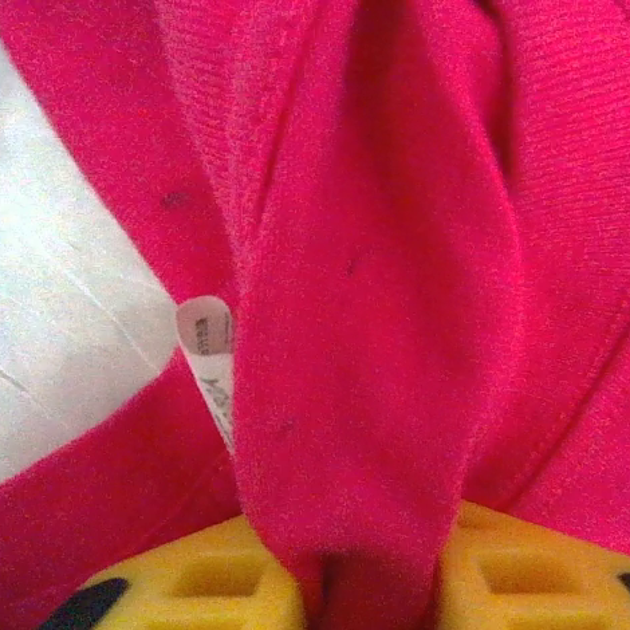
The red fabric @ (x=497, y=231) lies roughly 2.2 inches from the fingertips.
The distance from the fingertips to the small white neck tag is 1.8 inches.
